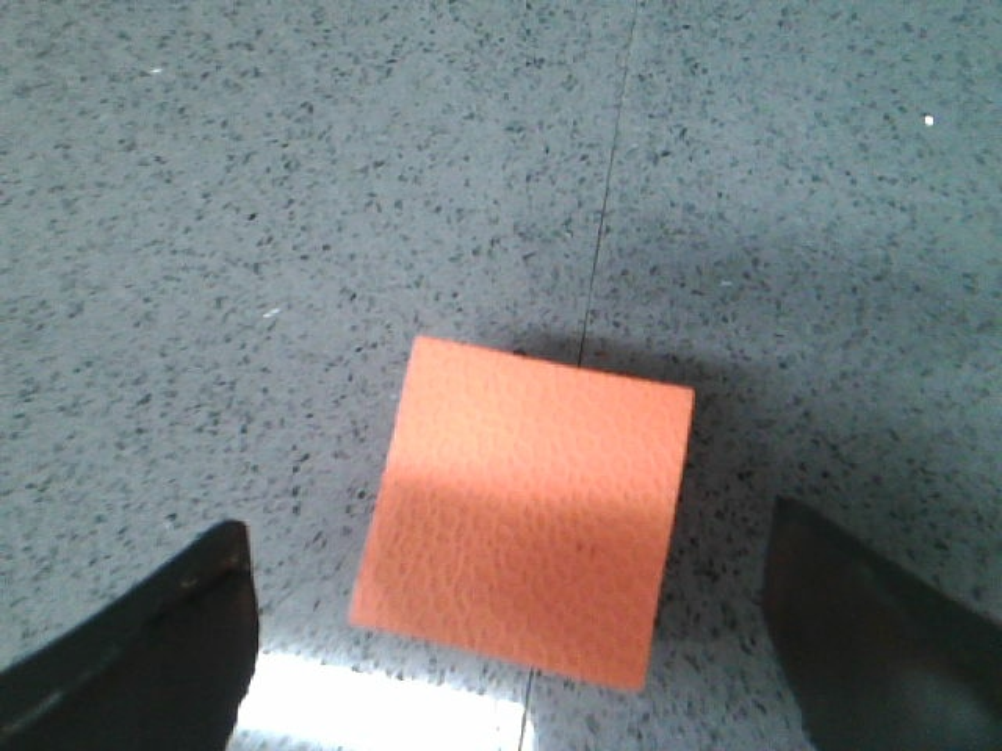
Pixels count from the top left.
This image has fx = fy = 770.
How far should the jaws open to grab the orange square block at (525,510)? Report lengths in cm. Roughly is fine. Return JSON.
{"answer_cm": 6}
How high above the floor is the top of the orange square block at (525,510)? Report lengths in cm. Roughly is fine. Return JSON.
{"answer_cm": 6}
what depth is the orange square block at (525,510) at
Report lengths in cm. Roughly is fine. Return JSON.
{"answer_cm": 16}
